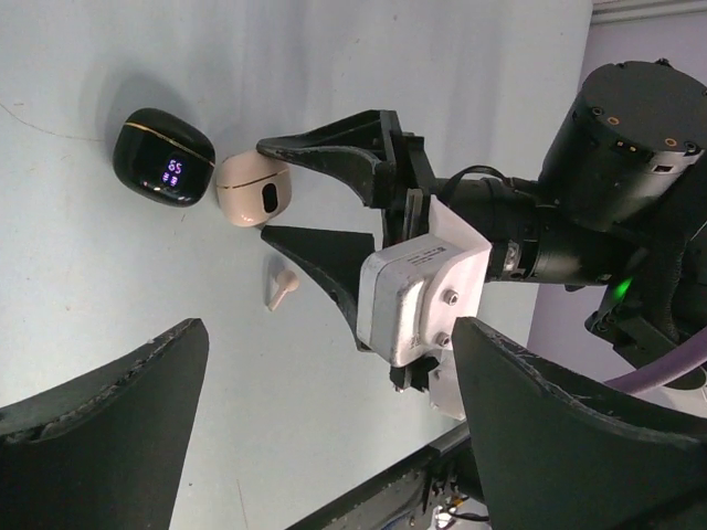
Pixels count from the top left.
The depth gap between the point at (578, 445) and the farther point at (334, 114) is 290 mm.
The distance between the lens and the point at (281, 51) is 314 mm.
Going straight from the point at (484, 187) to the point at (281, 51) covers 165 mm.
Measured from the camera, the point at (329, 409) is 438 mm away.
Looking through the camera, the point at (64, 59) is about 213 mm away.
